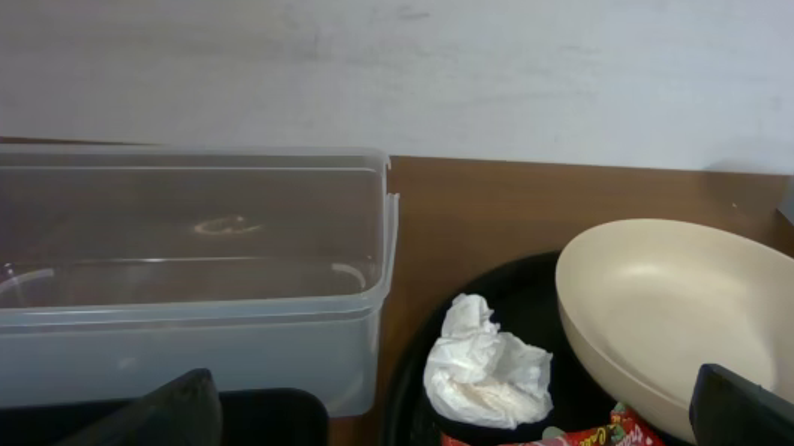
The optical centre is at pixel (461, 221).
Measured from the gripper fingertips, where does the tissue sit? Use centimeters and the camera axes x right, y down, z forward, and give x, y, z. (1.4, 6.0, 19.6)
